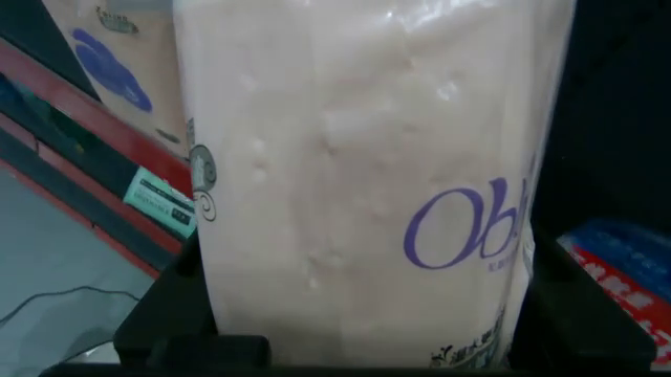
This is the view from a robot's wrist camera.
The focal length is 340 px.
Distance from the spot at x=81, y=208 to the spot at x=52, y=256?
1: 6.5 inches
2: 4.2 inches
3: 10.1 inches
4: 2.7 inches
3
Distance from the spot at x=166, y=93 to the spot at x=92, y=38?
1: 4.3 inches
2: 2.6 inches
2
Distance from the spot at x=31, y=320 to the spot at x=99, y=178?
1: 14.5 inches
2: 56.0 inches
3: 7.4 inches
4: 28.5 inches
4
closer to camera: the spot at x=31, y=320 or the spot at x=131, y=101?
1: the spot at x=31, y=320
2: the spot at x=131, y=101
2
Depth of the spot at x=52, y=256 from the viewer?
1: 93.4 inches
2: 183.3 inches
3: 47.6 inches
3
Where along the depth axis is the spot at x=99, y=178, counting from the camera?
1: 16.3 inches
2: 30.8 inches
2
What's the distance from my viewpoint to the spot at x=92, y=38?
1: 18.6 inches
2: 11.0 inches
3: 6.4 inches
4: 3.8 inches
2
